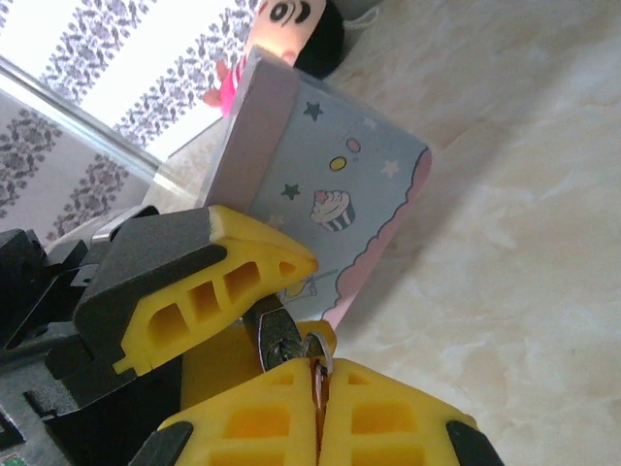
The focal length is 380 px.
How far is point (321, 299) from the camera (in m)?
0.172
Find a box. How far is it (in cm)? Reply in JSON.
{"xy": [311, 162], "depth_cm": 14.1}
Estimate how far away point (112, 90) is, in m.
0.646
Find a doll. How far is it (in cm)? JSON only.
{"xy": [303, 31], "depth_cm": 36.5}
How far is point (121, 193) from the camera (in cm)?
76.1
